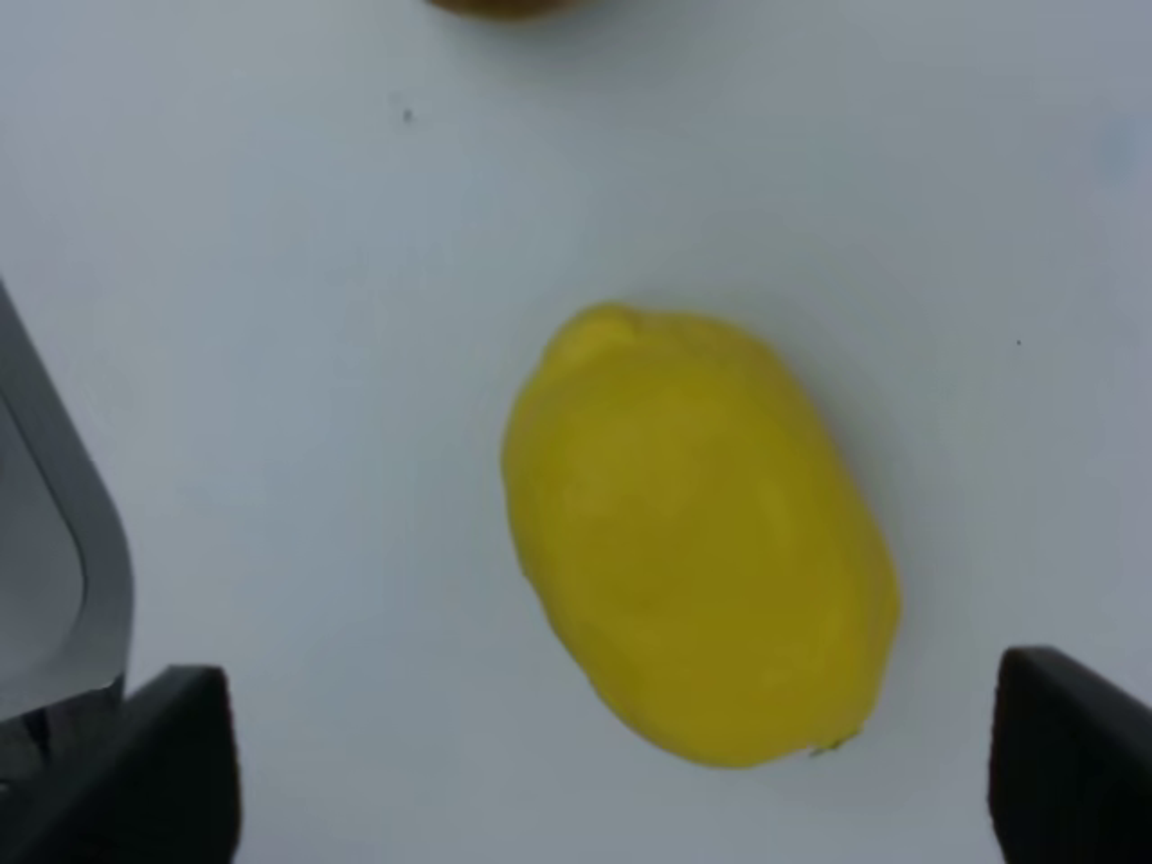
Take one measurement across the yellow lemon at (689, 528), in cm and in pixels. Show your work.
Real size ≈ 9.0 cm
Opposite edges: (578, 316), (805, 748)
Size in the image = sqrt((805 - 578)^2 + (748 - 316)^2) = 488 px
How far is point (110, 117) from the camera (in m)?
0.216
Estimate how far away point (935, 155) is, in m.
0.216
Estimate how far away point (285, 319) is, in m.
0.227
